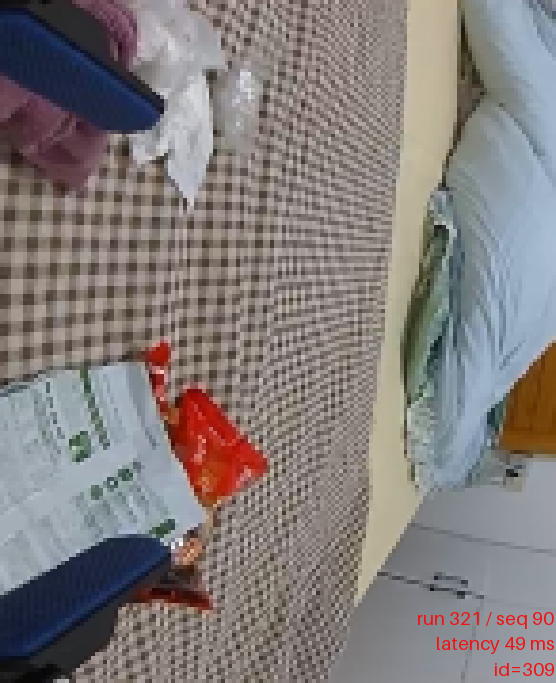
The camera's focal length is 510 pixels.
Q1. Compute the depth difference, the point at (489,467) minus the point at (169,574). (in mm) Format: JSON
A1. {"result_mm": 1489}

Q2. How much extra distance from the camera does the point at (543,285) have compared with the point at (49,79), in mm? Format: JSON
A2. {"result_mm": 920}

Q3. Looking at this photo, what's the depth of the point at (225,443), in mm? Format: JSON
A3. {"result_mm": 342}

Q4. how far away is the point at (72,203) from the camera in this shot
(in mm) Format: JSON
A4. {"result_mm": 234}

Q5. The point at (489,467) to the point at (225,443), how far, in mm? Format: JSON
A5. {"result_mm": 1699}

